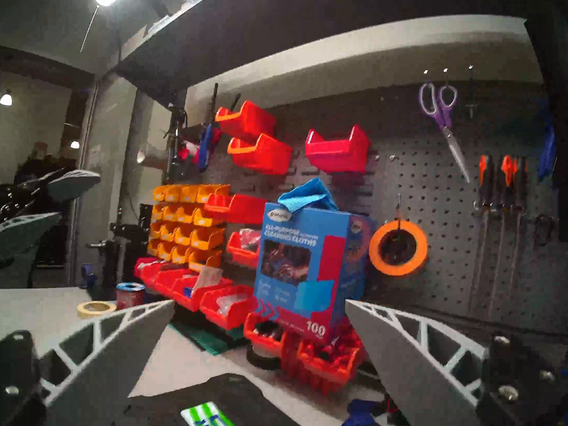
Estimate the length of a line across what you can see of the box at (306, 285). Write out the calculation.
Actual size ≈ 23.6 cm
Edges: (297, 333), (321, 209)
Size in the image = sqrt((321 - 297)^2 + (333 - 209)^2) = 126 px
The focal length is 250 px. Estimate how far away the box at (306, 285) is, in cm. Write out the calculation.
Depth = focal length * actual size / size in the image = 250 * 23.6 / 126 = 46.8 cm
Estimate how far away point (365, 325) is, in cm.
9.5
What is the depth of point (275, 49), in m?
0.737
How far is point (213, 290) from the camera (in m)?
0.684
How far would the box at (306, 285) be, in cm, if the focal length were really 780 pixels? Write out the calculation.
Depth = focal length * actual size / size in the image = 780 * 23.6 / 126 = 146.1 cm
